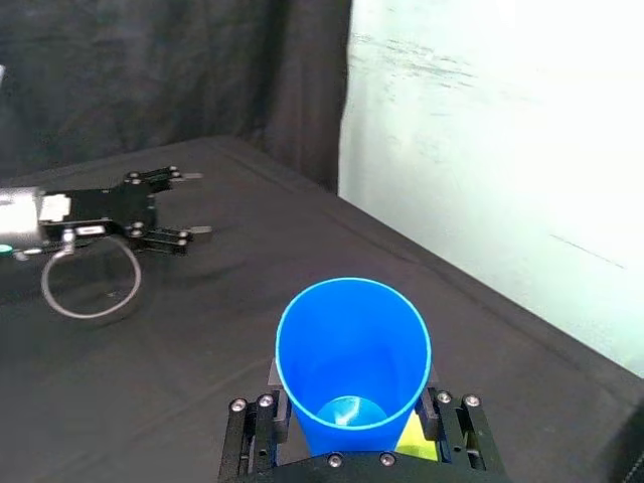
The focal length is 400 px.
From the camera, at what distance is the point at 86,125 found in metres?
0.73

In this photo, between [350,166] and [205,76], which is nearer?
[205,76]

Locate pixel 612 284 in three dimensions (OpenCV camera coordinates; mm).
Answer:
(439, 56, 602)

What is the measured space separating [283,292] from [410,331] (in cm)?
30.1

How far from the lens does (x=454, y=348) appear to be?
39.3 centimetres

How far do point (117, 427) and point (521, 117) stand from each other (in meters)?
0.67

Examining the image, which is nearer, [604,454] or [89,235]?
[604,454]

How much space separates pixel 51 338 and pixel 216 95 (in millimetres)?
592

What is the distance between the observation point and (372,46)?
2.712 ft

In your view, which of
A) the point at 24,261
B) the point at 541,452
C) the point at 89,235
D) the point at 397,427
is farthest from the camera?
the point at 24,261

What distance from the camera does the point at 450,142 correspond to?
754 millimetres

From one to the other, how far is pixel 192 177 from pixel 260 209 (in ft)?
0.59

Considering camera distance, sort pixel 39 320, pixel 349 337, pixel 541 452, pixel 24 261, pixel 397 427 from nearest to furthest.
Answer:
pixel 397 427
pixel 349 337
pixel 541 452
pixel 39 320
pixel 24 261

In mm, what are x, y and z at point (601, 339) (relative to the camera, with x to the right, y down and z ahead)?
(453, 151, 646)

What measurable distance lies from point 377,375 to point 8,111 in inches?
30.72

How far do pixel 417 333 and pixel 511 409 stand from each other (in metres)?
0.24

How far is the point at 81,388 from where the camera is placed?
0.35m

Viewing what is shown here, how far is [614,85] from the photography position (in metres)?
0.52

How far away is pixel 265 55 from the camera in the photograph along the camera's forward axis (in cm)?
81.3

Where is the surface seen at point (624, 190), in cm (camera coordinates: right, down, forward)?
(41.6, -8.0, 54.7)

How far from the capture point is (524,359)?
1.256ft

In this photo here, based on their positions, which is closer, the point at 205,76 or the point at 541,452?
the point at 541,452

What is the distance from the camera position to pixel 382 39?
31.54 inches
